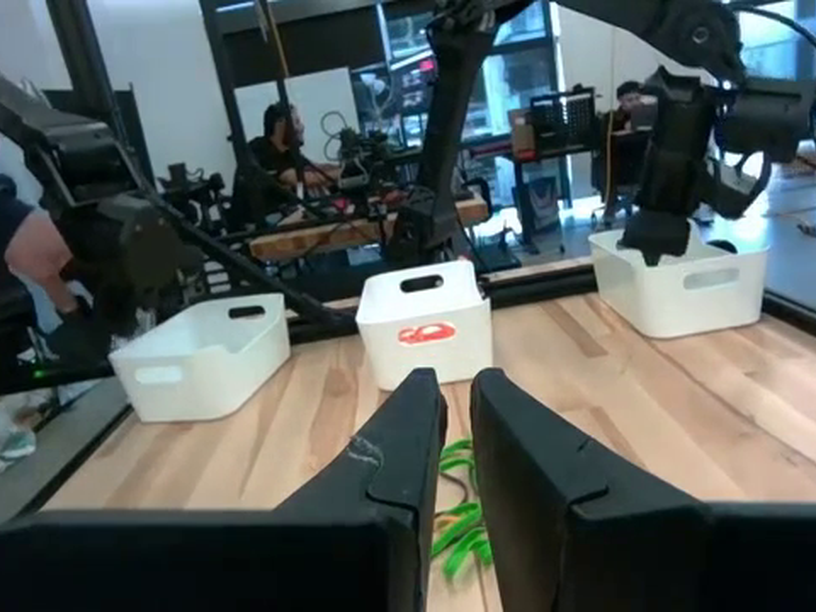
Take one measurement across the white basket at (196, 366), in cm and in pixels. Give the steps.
Real size ≈ 19.7 cm
Edge pixels: (131, 399), (286, 322)
Apparent size = √((286 - 131)² + (399 - 322)²) = 173 px
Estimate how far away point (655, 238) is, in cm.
55.0
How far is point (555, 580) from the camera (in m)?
0.065
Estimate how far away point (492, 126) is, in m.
3.699
